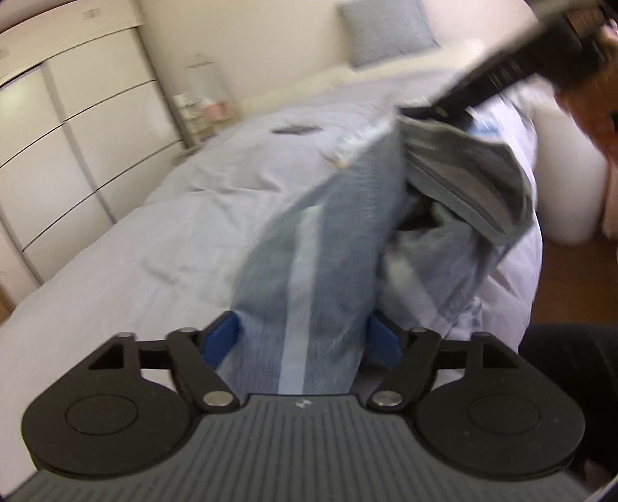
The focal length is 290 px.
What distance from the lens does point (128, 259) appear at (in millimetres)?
663

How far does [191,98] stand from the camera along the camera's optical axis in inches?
64.37

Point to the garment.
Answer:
(309, 270)

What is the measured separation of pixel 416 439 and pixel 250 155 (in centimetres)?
78.4

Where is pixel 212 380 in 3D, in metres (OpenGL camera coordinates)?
(-0.025, -0.035, -0.068)

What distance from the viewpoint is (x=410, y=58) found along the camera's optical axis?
3.238ft

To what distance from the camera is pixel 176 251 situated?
546 millimetres

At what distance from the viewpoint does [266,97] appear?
154.0 cm

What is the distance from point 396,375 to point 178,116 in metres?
2.045

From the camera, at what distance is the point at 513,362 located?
0.209ft

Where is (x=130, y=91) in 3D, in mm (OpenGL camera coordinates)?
(-1126, 1008, -1370)

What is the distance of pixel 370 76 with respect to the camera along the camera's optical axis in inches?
43.80

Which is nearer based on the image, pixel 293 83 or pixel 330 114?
pixel 330 114

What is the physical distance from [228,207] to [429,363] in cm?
60.1

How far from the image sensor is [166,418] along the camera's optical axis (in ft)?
0.159

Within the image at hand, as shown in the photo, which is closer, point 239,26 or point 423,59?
point 423,59

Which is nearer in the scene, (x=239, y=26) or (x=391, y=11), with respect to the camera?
(x=391, y=11)

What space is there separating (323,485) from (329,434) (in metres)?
0.013
